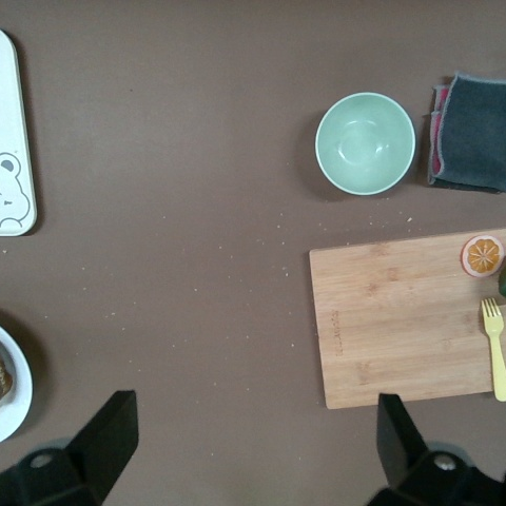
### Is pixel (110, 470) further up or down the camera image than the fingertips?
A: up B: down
B

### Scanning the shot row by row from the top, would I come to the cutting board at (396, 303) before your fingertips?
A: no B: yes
B

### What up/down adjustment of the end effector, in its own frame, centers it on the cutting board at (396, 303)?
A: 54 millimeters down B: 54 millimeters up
A

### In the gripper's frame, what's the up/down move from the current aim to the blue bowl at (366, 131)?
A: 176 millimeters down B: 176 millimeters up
B

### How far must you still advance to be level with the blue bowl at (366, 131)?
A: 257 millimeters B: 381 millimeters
B

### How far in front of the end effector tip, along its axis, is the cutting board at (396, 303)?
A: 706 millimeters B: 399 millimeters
B

